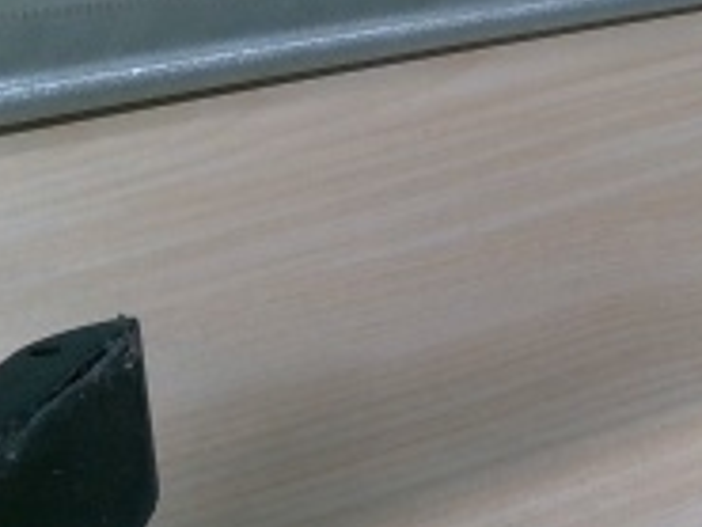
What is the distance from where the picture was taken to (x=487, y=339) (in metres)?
0.165

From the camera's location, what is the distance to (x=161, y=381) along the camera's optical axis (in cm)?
15.7

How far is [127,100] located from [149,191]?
23 mm

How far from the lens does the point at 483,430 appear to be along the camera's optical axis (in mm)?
155

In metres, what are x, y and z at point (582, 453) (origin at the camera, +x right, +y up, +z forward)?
(0.045, -0.037, 0.153)

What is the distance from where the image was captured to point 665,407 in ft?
0.522

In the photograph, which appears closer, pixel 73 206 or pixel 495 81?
pixel 73 206

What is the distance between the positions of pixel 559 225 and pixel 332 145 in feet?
0.177

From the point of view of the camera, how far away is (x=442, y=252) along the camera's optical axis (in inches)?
6.92

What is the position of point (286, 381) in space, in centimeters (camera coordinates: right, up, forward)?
(-1.2, -2.2, 15.8)

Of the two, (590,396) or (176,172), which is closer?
(590,396)

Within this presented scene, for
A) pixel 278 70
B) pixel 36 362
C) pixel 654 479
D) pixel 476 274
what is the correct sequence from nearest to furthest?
pixel 36 362, pixel 654 479, pixel 476 274, pixel 278 70

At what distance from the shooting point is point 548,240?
17.9 centimetres

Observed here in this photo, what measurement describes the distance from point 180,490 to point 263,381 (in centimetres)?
2.5

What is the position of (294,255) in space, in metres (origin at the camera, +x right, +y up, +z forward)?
(-0.011, 0.001, 0.173)

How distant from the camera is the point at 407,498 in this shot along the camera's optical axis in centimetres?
14.7

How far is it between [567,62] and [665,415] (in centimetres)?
9.7

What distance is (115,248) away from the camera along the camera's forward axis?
172mm

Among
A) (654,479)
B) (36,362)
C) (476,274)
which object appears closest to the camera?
(36,362)

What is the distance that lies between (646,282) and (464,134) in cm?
5.5

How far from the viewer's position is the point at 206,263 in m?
0.171

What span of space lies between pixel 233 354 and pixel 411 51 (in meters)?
0.089

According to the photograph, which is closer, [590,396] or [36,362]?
[36,362]
